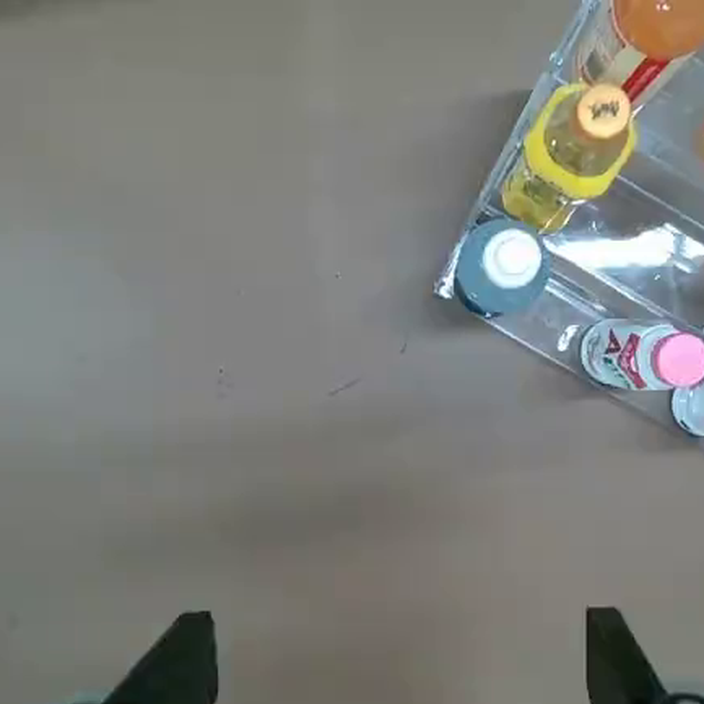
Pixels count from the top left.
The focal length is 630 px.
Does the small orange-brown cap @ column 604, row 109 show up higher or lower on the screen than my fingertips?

In the shot, the small orange-brown cap @ column 604, row 109 appears higher than the fingertips.

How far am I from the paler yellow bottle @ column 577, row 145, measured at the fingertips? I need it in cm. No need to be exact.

That's about 29 centimetres.

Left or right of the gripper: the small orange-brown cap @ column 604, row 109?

For the small orange-brown cap @ column 604, row 109, it's right.

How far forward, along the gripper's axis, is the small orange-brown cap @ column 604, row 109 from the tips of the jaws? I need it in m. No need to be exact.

Roughly 0.20 metres ahead of the tips.

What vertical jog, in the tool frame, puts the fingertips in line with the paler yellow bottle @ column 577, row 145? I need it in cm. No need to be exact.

The gripper should go 17 centimetres up.

